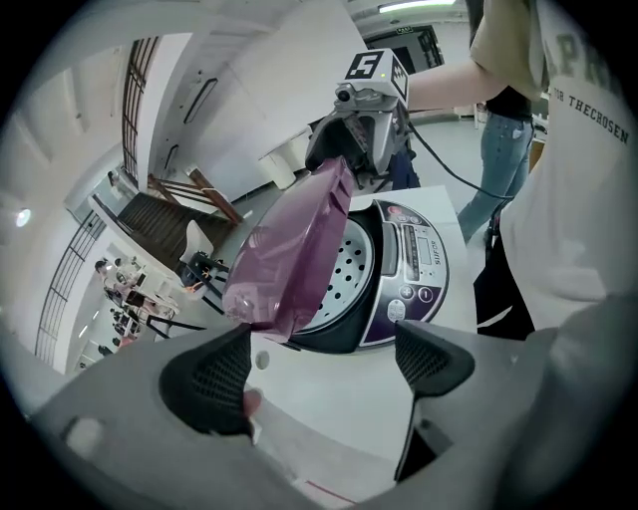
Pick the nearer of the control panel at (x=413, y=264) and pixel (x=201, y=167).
the control panel at (x=413, y=264)
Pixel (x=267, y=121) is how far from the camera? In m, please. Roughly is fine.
2.1 m
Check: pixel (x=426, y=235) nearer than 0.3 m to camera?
yes
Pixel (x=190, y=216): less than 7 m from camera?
yes
